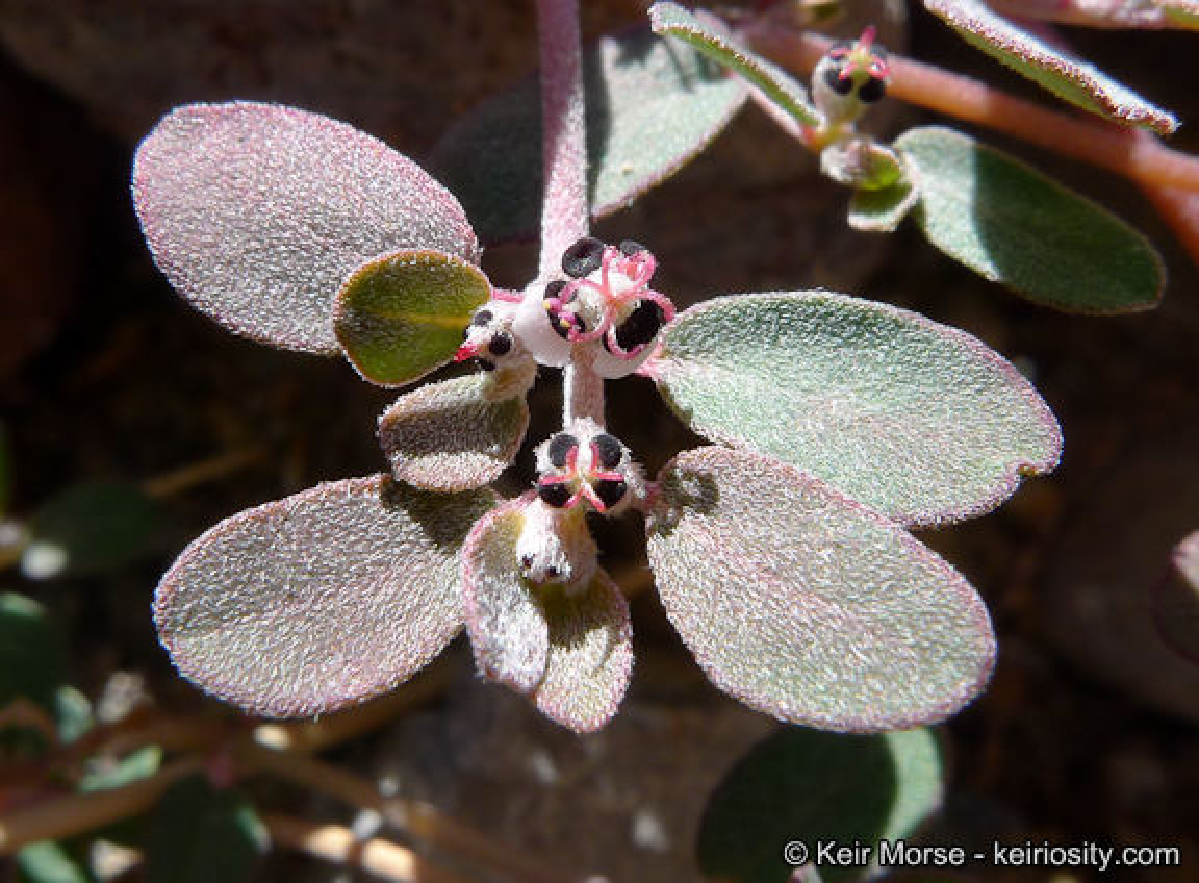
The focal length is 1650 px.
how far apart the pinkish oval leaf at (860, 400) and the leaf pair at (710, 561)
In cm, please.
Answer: Approximately 0.5 cm.
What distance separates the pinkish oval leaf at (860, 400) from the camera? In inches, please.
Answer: I'd say 1.4 in.
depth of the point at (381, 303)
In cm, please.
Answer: Depth: 3.5 cm.
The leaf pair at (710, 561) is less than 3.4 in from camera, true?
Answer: Yep.
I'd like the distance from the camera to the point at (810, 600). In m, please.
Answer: The point at (810, 600) sits about 0.034 m away.
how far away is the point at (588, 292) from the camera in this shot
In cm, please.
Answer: 3.4 cm or so.
